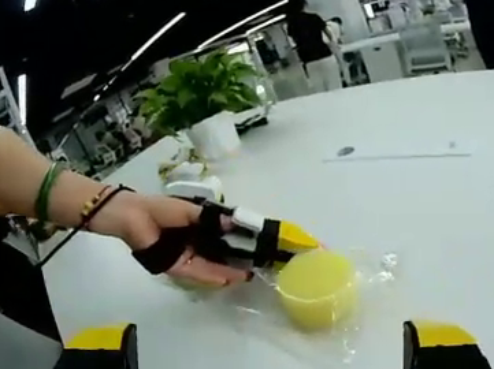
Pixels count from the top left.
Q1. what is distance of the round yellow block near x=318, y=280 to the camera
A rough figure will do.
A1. 25 centimeters.

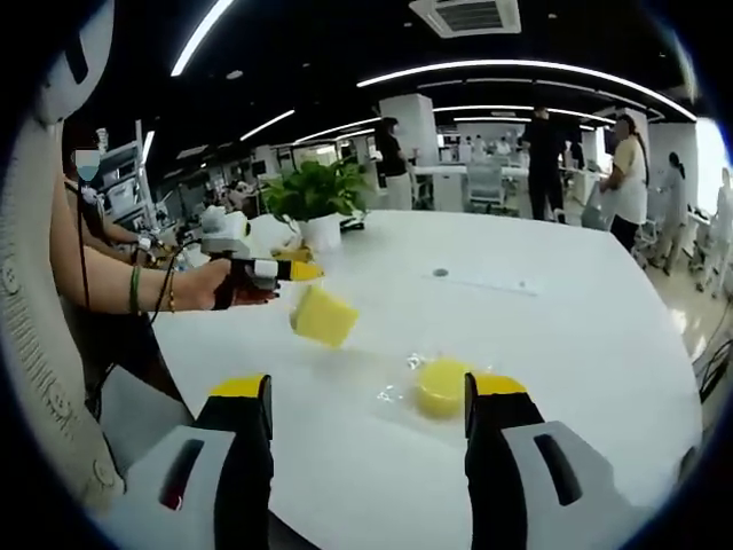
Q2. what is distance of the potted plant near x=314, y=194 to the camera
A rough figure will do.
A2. 70 centimeters.

